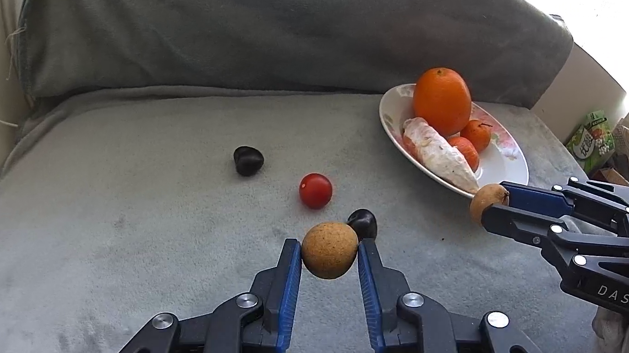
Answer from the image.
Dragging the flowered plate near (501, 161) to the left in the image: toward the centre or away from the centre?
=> Toward the centre.
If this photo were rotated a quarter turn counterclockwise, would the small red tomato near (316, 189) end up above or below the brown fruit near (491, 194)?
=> Below.
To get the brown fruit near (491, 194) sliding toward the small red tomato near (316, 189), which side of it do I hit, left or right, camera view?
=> Right.
